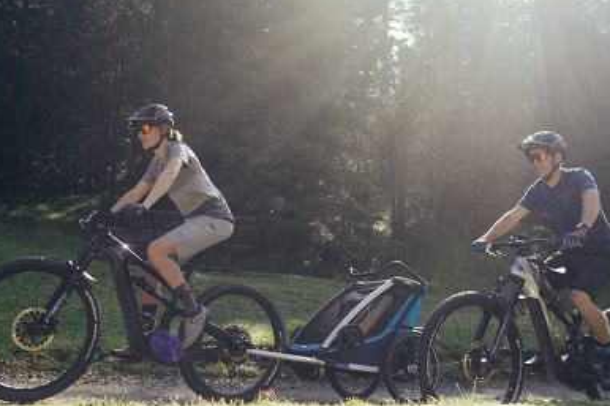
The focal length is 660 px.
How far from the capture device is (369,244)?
21.1 meters

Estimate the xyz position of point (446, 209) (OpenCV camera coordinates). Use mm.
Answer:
(5973, 246, 27987)

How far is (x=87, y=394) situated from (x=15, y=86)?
26.2m

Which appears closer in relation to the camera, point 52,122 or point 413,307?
point 413,307

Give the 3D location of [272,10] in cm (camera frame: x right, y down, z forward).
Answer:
(-104, -617, 2072)

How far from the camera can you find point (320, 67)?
808 inches

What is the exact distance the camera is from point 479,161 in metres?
28.3

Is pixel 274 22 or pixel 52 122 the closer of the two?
pixel 274 22

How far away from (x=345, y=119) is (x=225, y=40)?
4717 millimetres

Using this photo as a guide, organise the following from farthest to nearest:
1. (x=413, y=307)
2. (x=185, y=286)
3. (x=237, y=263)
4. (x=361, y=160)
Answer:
(x=361, y=160) → (x=237, y=263) → (x=413, y=307) → (x=185, y=286)

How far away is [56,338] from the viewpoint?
5.21m

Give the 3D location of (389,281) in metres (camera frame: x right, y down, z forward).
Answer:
(0.93, 0.87, 7.36)

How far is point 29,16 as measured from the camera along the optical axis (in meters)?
31.3

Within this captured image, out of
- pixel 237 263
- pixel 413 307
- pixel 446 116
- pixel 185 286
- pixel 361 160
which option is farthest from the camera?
pixel 446 116

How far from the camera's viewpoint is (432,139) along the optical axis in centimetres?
2857

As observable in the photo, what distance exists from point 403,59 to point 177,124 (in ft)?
33.1

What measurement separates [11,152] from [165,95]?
27.2 feet

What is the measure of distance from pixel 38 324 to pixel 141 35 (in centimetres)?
2299

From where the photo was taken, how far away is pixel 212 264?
1826 cm

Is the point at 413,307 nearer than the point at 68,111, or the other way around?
the point at 413,307

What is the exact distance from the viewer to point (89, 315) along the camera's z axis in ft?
18.1

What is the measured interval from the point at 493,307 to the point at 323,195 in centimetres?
1340

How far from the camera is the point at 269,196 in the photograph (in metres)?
19.4
